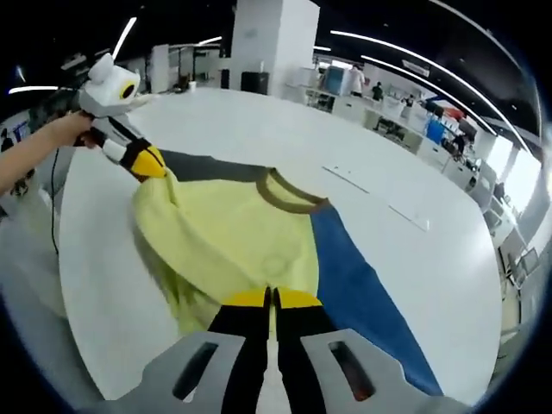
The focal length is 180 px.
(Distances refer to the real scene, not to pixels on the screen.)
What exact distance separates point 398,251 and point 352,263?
0.104 metres

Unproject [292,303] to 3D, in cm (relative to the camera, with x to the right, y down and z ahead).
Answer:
(1.0, 5.0, 8.7)

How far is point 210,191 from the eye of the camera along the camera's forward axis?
29.7 centimetres

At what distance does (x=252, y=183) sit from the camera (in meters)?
0.325

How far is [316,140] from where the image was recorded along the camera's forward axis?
0.531 m

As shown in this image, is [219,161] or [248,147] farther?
[248,147]

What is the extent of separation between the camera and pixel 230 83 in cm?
264.2

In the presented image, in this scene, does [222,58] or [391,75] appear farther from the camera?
[391,75]

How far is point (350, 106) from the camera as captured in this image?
1.812 metres

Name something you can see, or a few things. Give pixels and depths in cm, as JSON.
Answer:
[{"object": "yellow shirt", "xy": [233, 233], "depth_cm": 24.1}, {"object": "table", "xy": [259, 129], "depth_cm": 53.9}, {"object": "dark sleeve", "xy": [207, 168], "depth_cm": 34.7}, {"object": "blue sleeve", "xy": [354, 285], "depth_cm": 20.0}, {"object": "collar", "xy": [293, 198], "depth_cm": 30.5}]

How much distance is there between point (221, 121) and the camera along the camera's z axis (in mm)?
578

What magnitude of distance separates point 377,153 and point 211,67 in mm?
6209

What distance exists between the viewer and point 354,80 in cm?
284.0

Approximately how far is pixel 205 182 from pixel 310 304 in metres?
0.284

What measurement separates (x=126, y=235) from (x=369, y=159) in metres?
0.622

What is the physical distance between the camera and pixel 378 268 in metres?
0.224

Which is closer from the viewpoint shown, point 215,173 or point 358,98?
point 215,173

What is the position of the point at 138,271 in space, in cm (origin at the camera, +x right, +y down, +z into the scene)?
(-17.1, 8.1, 17.6)
